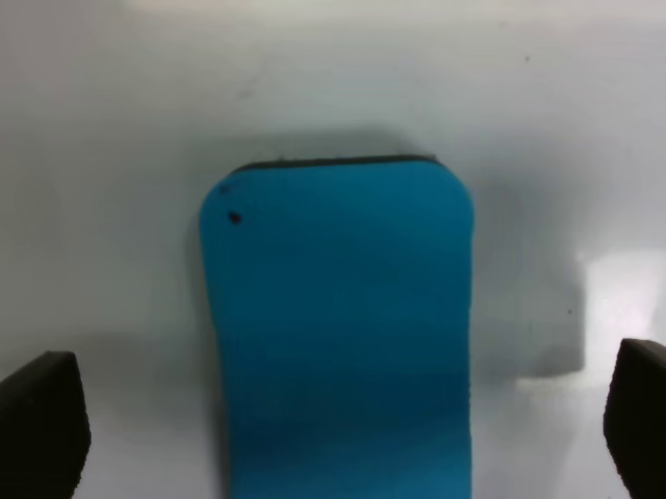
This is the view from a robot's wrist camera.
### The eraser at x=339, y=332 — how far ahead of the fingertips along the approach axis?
1.5 cm forward.

